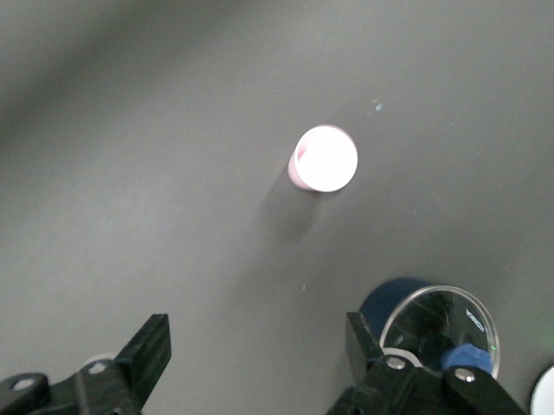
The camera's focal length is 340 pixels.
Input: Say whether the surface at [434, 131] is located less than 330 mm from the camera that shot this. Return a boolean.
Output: false
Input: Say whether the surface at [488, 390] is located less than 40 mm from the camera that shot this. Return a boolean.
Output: false
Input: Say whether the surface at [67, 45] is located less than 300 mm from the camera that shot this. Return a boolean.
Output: false
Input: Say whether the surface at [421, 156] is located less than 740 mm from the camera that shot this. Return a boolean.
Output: true
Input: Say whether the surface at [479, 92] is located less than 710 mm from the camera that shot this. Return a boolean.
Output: true
